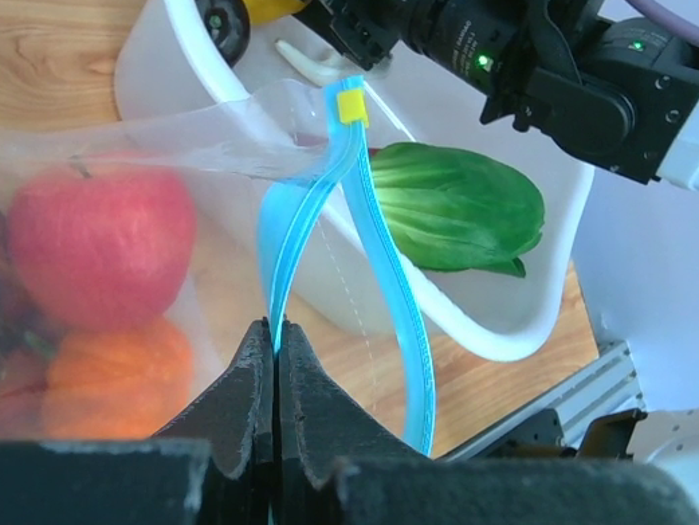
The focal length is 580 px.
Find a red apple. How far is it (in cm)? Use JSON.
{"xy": [103, 227], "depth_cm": 22.6}
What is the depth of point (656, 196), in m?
0.68
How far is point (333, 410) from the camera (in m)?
0.09
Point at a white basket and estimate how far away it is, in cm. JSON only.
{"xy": [491, 309], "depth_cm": 41.4}
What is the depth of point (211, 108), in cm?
27.8
